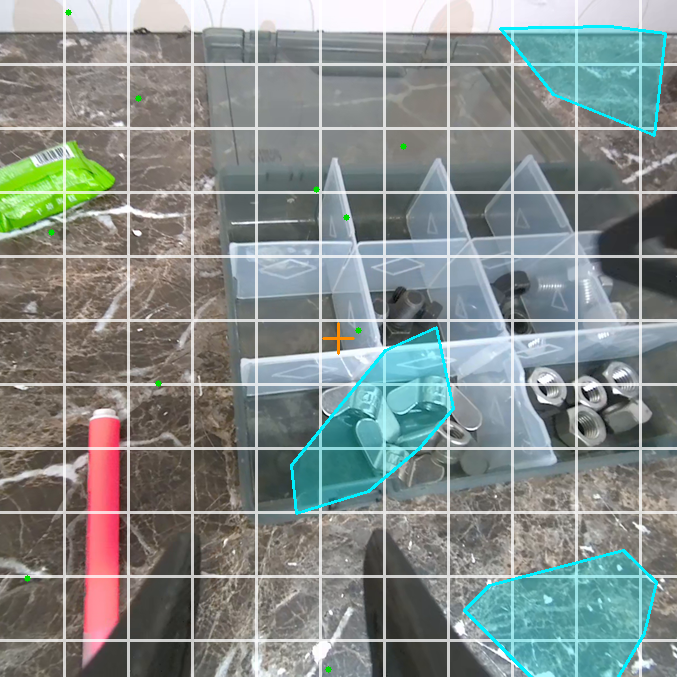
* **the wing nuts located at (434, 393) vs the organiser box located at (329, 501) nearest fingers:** The organiser box
